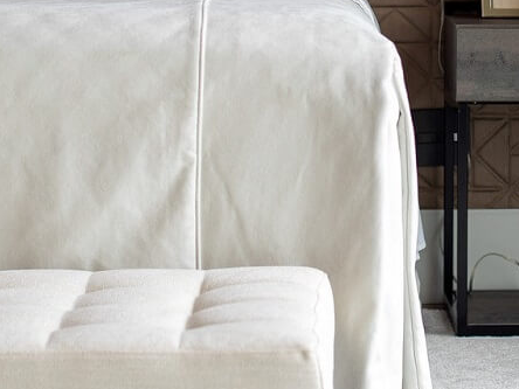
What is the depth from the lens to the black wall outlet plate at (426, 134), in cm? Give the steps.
Edge pixels: (427, 107), (431, 168)
True size parallel to the image plane ≈ 14.2 cm
Size in the image = sqrt((431 - 427)^2 + (168 - 107)^2) = 61 px
Focal length ≈ 1500 px
Depth = focal length * true size / size in the image = 1500 * 14.2 / 61 = 349.2 cm
